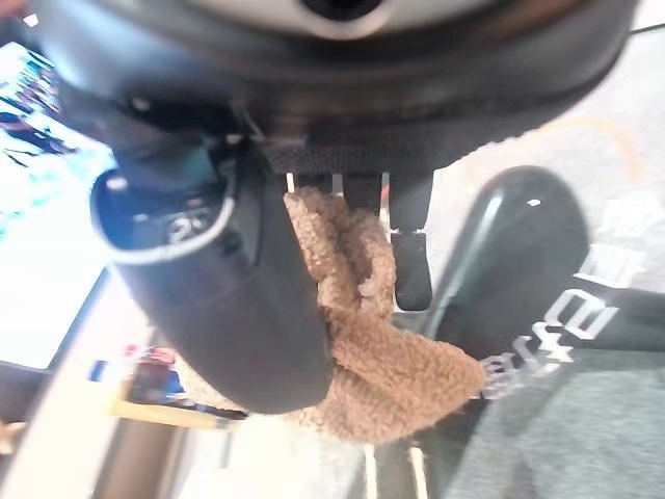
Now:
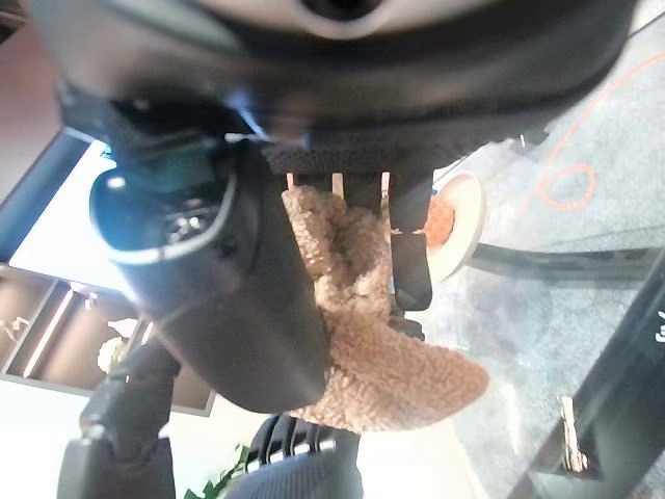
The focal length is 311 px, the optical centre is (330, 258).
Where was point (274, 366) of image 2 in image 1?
on the gripper
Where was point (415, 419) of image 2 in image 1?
moved
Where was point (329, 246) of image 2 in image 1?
moved
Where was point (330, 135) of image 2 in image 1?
on the gripper
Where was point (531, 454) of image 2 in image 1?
out of view
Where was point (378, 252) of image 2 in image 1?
moved
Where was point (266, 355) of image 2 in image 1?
on the gripper
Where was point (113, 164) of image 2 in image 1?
on the gripper
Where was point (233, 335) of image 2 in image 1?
on the gripper
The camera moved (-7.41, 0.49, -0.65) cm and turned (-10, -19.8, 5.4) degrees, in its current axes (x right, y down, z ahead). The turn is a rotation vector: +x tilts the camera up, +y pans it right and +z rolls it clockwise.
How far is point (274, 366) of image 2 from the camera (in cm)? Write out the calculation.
In image 1: it moves with the camera, so can't triangulate
Depth by eye ≈ 7.1 cm
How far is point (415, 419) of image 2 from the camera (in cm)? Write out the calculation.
In image 1: it moved, so can't triangulate
Depth by eye ≈ 10.6 cm
